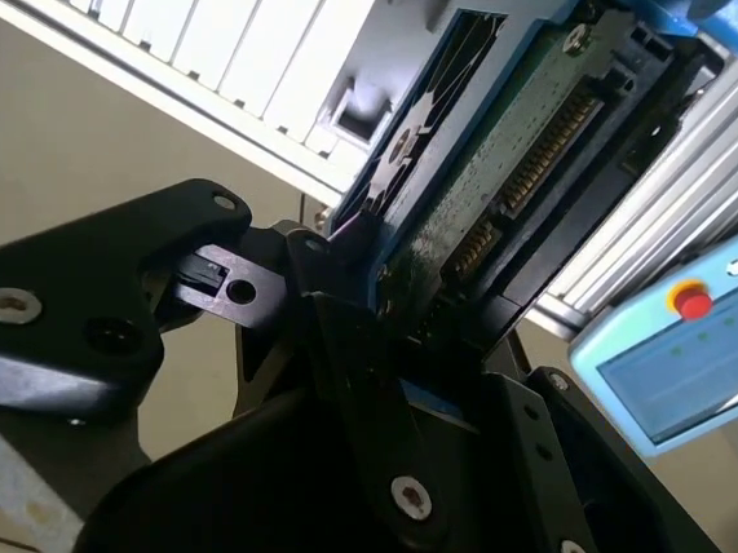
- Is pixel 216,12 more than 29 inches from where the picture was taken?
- no
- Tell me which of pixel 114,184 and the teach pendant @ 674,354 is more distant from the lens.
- pixel 114,184
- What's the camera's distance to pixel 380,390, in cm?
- 8.3 centimeters
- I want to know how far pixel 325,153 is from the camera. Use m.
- 0.444 meters
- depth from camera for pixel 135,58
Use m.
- 0.406 meters
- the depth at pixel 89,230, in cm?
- 8.5 centimeters
